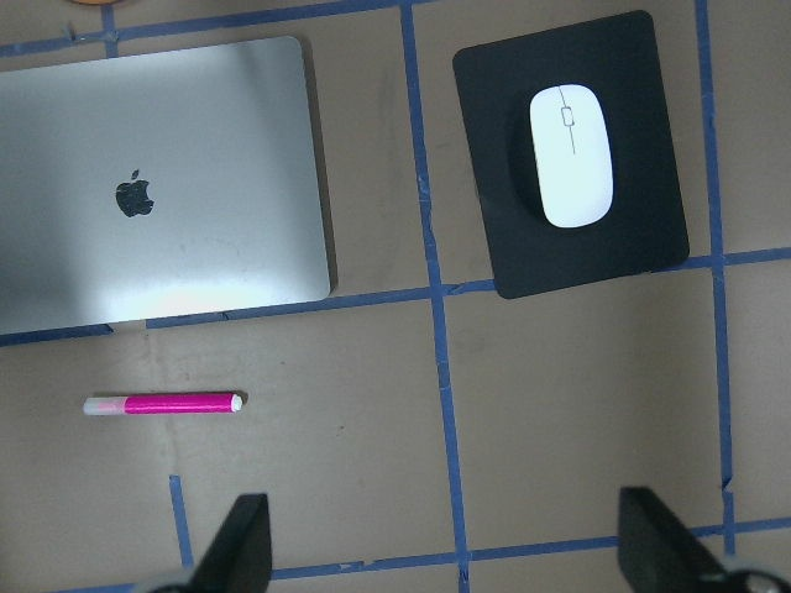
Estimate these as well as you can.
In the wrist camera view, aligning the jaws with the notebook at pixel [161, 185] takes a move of 21.1 centimeters left and 11.4 centimeters up.
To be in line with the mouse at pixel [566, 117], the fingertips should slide 12.0 centimeters right.
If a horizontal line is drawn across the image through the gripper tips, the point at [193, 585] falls below it.
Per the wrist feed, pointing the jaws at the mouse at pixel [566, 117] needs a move up.
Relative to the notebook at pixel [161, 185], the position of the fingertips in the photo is lower.
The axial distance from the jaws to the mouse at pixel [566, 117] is 31.4 centimeters.
